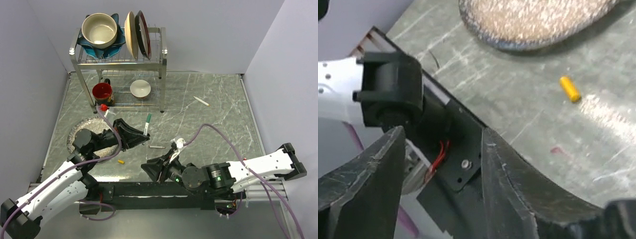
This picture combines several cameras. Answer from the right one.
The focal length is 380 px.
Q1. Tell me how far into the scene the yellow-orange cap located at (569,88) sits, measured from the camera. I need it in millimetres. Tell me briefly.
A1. The yellow-orange cap located at (569,88) sits about 433 mm away.

